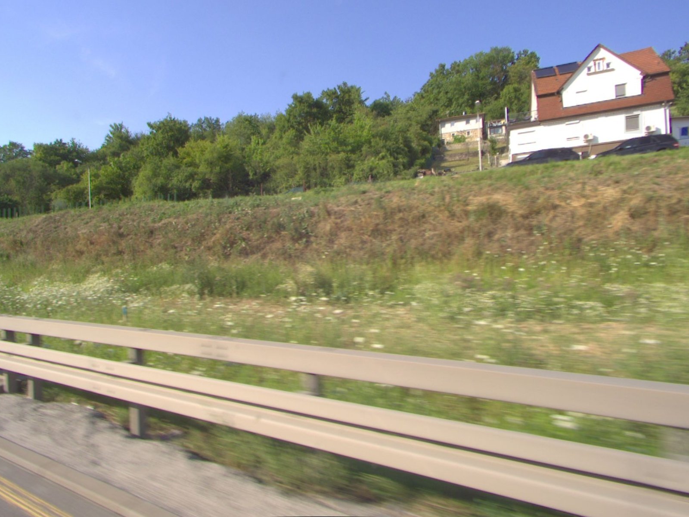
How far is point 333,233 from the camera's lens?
20260 mm

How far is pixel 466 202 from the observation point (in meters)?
20.4

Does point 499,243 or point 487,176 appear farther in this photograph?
point 487,176

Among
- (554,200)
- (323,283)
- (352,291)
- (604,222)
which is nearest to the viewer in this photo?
(352,291)

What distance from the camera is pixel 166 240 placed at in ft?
79.2

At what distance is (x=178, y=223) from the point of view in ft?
84.0

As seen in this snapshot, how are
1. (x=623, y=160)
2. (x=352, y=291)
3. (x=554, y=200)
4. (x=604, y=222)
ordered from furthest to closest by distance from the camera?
(x=623, y=160), (x=554, y=200), (x=604, y=222), (x=352, y=291)

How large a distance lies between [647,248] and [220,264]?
16.3m

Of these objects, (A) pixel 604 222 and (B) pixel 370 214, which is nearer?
(A) pixel 604 222

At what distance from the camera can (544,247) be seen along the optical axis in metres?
16.0

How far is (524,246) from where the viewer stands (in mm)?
17615

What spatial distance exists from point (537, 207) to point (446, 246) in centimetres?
432

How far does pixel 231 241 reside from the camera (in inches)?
855

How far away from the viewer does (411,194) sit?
23.1 metres

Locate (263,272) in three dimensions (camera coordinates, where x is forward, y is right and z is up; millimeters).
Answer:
(17032, -3317, -537)

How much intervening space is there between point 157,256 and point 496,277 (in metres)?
17.0

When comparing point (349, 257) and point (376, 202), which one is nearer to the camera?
point (349, 257)

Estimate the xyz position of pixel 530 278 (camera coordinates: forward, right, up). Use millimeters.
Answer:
(15055, 6441, -680)

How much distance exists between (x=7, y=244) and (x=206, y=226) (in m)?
16.4

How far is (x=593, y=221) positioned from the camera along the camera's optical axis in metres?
17.6

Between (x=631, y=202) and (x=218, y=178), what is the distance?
38744 mm

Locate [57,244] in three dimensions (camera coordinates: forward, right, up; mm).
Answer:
(27862, -19660, 893)

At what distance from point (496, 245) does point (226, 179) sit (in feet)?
125
